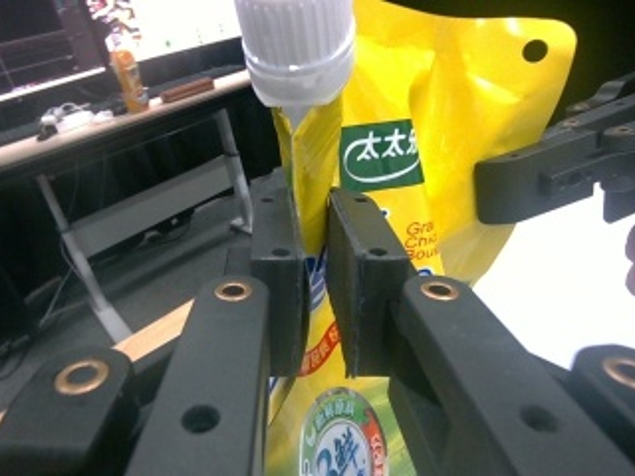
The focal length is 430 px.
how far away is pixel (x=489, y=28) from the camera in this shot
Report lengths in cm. 14.9 centimeters.
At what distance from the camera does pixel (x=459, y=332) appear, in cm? 6.7 centimeters.
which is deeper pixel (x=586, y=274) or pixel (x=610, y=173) Pixel (x=586, y=274).
